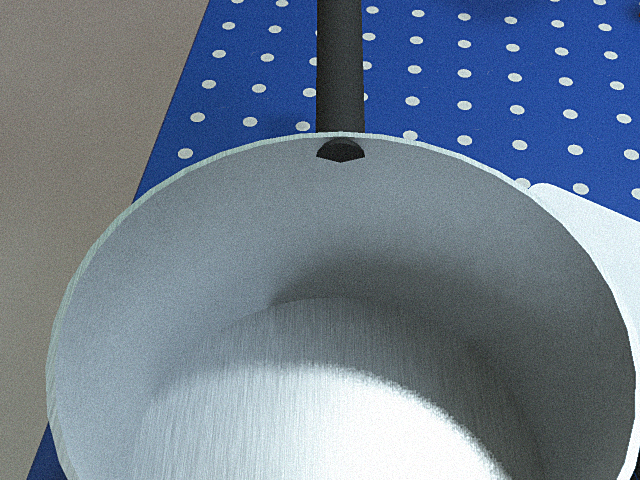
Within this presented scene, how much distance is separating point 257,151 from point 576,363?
0.513 ft

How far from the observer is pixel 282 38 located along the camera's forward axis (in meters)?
0.57

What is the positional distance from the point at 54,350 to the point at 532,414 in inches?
8.57

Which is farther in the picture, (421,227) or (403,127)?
(403,127)

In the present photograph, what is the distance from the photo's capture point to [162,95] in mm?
1878

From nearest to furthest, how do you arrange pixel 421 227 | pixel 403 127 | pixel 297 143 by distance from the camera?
1. pixel 297 143
2. pixel 421 227
3. pixel 403 127

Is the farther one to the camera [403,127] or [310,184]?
[403,127]

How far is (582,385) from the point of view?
0.30m

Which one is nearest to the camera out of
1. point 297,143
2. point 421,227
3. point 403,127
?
point 297,143

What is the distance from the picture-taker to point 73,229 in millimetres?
1595

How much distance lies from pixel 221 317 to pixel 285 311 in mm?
35

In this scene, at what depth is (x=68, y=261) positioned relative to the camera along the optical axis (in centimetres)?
154.0

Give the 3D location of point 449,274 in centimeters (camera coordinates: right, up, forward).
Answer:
(6.2, -1.6, 37.0)

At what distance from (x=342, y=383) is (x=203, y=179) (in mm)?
125

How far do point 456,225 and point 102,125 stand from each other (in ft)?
5.21

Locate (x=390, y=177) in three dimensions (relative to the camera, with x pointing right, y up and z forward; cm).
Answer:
(3.1, 2.8, 34.2)

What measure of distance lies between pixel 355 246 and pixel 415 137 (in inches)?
5.75

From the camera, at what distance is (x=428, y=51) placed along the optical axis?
0.56 metres

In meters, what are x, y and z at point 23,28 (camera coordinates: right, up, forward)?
(-0.787, 0.562, 2.054)

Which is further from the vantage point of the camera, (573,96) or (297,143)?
(573,96)

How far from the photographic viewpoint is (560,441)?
12.98 inches

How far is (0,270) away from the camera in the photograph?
1523 millimetres

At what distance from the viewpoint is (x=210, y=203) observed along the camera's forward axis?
1.092 ft
